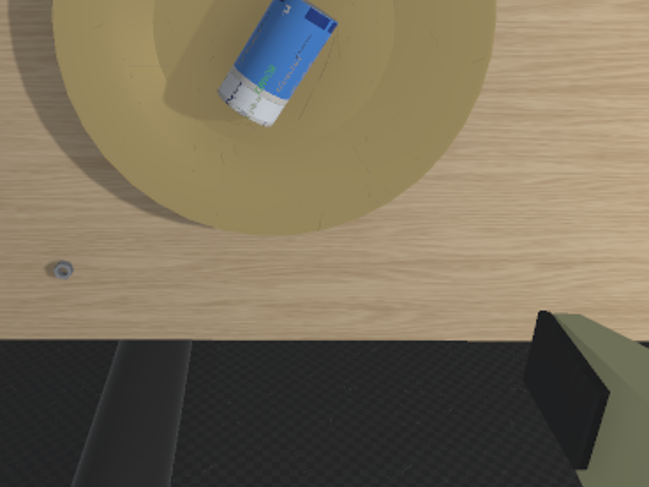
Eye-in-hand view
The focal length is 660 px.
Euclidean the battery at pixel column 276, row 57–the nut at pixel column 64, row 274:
18.7 cm
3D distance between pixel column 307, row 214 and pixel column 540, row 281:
15.5 cm
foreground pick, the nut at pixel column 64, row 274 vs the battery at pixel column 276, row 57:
the battery
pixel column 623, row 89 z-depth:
36.6 cm
